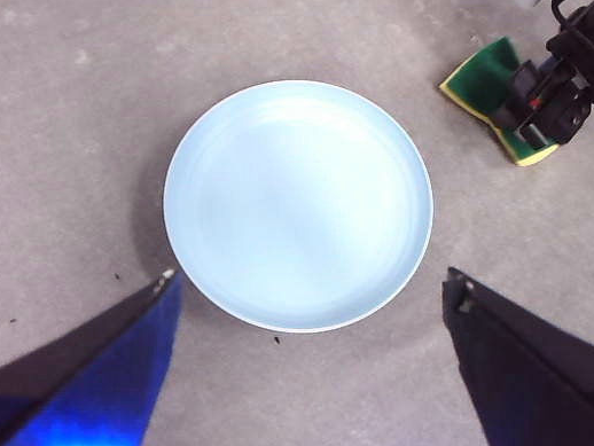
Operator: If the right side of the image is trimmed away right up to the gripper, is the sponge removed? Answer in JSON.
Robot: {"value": "yes"}
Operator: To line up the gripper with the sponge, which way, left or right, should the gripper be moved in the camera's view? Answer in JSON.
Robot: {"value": "right"}
